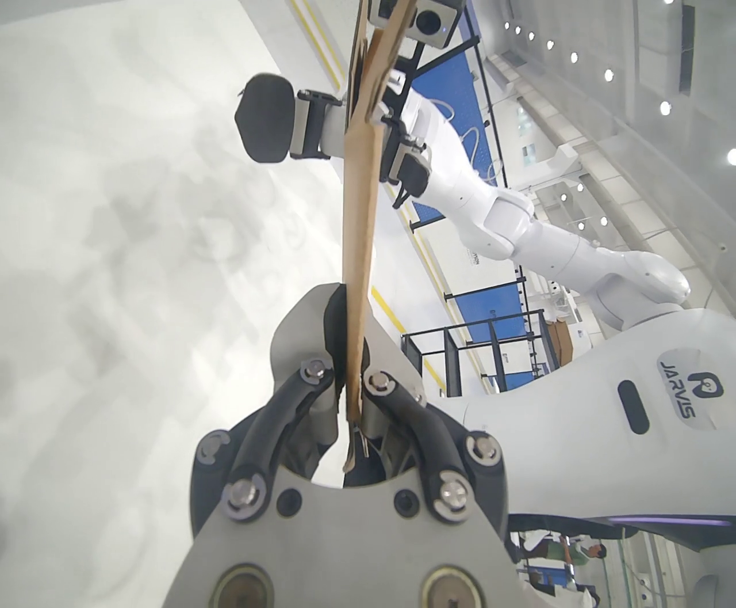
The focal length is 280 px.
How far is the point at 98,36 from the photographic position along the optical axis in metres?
0.22

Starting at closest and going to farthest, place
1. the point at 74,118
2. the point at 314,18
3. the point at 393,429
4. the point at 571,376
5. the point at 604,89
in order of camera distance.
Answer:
the point at 393,429
the point at 74,118
the point at 571,376
the point at 314,18
the point at 604,89

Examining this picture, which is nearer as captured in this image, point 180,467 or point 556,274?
point 180,467

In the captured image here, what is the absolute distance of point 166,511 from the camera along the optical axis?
0.21 metres

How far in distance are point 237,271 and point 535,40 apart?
7107mm

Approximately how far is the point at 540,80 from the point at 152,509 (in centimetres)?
711.8

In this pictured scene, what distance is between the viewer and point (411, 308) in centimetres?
281.2

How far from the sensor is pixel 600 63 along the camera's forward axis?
346.8cm

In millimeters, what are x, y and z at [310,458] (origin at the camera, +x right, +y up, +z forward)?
(-13, -49, 89)

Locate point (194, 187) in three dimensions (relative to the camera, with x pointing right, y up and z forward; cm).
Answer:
(-17.4, 13.4, 29.7)

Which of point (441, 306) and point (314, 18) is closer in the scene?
point (314, 18)

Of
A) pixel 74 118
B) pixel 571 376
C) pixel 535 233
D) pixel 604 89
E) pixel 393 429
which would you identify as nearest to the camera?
pixel 393 429

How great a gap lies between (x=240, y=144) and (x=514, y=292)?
4.29 m

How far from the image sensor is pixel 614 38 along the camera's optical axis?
10.024 ft

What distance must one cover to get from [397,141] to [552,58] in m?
6.75

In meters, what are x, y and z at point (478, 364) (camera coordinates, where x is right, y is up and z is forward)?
(2.091, -0.907, 4.512)

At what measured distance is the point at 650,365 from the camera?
325 mm

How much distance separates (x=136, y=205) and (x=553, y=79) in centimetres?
687.4

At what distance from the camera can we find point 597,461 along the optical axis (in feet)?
1.12

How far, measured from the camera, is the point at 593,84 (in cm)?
378.5

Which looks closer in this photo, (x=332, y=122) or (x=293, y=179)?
(x=332, y=122)

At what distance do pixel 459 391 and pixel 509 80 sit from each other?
5.97 m

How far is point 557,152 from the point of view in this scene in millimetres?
4447
